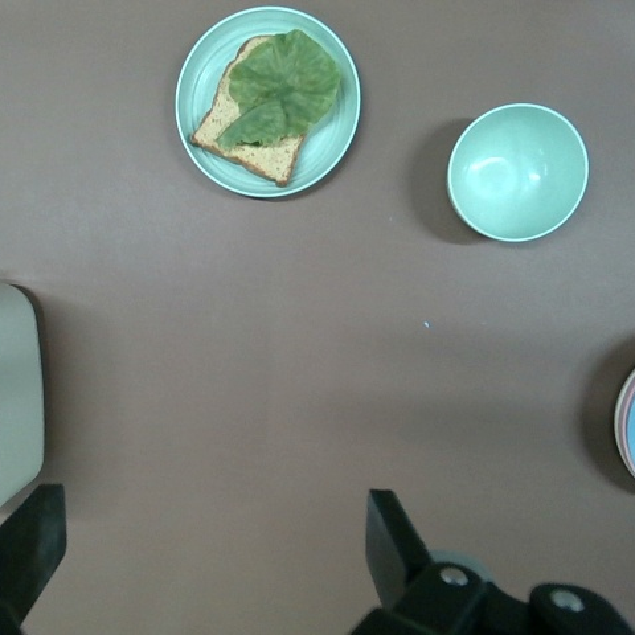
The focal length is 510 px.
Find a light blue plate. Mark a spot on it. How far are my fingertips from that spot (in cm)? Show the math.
Where the fingertips would meet: pixel (216, 517), depth ~ 16.4 cm
Light blue plate: pixel (328, 139), depth ~ 55.0 cm
Forward = object depth - fingertip depth = 55.0 - 16.4 = 38.6 cm
Right of the fingertips ~ 9.6 cm
Down from the fingertips ~ -26.0 cm
Total distance = sqrt(forward**2 + right**2 + down**2) = sqrt(38.6**2 + 9.6**2 + (-26.0)**2) = 47.5 cm
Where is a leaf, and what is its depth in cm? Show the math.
Location: (285, 86)
Opposite edges: (222, 147), (322, 48)
Size in pixels = sqrt((322 - 222)**2 + (147 - 48)**2) = 141 px
Real size ~ 14.2 cm
Depth = focal length * real size / size in pixels = 510 * 14.2 / 141 = 51.4 cm
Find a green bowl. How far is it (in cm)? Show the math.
Location: (519, 162)
Opposite edges: (517, 103), (517, 241)
Size in pixels = 241 - 103 = 138 px
Real size ~ 13.4 cm
Depth = focal length * real size / size in pixels = 510 * 13.4 / 138 = 49.5 cm
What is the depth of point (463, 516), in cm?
59.1
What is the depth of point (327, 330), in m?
0.583
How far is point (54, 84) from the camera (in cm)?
57.7
